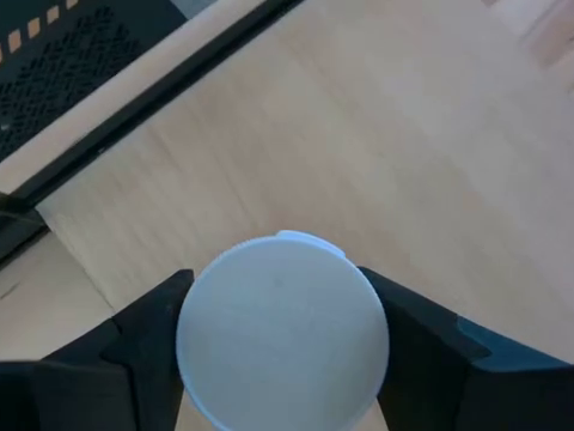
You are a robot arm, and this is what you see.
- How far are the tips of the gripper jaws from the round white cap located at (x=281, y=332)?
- 29 mm
